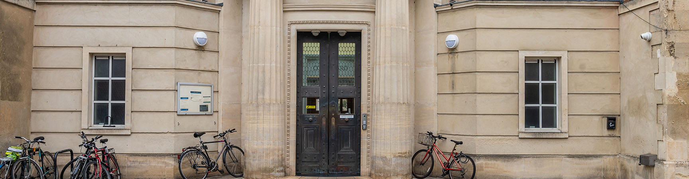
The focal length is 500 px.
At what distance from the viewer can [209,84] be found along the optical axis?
10.9m

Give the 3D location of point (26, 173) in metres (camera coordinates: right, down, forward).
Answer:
(-5.99, 1.59, 9.51)

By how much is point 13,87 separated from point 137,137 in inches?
101

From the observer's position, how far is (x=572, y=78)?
1068 cm

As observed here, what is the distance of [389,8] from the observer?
1046cm

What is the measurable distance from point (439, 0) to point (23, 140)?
932cm

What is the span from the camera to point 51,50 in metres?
10.6

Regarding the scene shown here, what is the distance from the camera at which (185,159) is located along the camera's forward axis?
1027 cm

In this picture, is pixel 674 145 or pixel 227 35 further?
pixel 227 35

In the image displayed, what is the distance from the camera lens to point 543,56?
10656mm

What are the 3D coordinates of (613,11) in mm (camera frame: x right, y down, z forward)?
(5724, -1659, 10742)

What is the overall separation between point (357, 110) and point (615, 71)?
18.2 feet

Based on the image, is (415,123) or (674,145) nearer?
(674,145)

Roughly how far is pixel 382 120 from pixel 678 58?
223 inches

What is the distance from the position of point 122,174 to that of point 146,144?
80 centimetres

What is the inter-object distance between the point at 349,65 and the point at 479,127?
3.08m

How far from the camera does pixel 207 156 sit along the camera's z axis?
34.6 feet

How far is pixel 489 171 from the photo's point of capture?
34.7 ft

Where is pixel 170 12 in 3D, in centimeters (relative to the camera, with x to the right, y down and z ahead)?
(-363, -161, 1050)

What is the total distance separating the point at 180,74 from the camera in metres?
10.6
